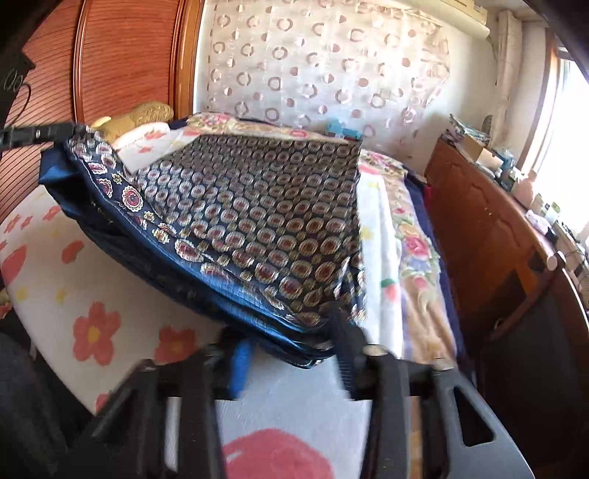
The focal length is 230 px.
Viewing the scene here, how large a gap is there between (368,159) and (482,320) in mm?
1134

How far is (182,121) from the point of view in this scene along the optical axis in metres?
1.134

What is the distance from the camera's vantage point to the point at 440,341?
48.6 cm

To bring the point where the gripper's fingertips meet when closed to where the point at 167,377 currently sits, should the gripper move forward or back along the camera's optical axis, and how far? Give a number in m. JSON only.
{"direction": "back", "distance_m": 0.066}

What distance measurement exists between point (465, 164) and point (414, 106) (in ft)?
2.287

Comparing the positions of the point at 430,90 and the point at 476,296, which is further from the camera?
the point at 430,90

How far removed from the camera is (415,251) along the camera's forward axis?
2.352 feet

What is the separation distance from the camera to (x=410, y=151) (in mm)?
1776

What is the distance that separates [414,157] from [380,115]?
50.2 cm

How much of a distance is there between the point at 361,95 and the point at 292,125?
2.247ft

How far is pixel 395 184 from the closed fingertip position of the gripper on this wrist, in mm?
1181

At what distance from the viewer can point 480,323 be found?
34.85 inches

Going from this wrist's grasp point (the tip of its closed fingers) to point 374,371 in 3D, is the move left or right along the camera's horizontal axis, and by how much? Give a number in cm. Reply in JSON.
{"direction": "right", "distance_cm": 2.7}

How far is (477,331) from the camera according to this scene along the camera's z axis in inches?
35.02

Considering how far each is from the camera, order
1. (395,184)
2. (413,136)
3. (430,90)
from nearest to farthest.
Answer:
(395,184)
(430,90)
(413,136)

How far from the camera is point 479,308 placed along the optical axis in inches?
36.27

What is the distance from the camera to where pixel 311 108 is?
5.716 ft

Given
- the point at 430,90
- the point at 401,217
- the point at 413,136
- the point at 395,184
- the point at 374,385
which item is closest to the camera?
the point at 374,385

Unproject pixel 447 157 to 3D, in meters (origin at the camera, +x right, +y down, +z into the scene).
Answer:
(1.257, -0.768, 1.459)

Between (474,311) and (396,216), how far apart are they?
2.483ft

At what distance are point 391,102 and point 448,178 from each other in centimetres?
79.0

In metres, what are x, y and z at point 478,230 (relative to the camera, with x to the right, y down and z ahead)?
(1.091, -0.127, 1.033)

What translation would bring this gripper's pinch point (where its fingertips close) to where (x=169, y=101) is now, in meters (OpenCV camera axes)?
(-0.741, -0.931, 0.881)

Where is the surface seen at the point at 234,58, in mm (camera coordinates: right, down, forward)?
(-535, -1759, 1490)

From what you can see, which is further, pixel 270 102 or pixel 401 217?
pixel 270 102

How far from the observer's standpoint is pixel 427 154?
69.13 inches

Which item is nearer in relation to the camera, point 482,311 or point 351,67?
point 482,311
